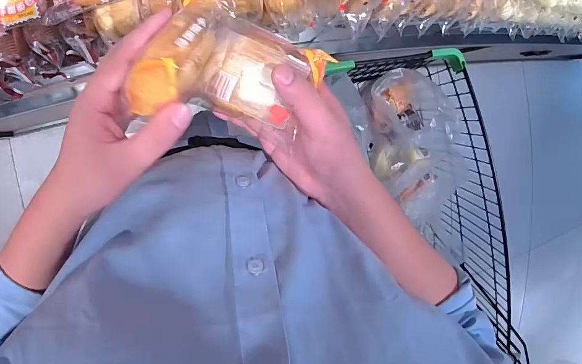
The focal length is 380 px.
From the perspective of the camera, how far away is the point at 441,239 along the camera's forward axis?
950 mm

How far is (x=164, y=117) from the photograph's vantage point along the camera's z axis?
237mm

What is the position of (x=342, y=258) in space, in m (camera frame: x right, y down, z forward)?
(0.042, 0.060, 0.300)

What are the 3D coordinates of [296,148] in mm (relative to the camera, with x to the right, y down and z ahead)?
(5, -29, 331)

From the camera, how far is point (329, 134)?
0.298 meters

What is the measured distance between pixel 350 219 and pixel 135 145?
8.07 inches

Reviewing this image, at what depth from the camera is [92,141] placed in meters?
0.234

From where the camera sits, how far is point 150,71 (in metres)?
0.218

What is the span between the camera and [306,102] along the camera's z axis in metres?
0.285

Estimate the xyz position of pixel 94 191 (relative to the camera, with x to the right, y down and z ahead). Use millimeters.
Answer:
(-137, 7, 241)

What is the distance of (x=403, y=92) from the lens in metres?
0.866

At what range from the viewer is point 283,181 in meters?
0.345

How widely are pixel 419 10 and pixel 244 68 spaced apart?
0.356 m

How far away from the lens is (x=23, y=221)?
0.253 metres
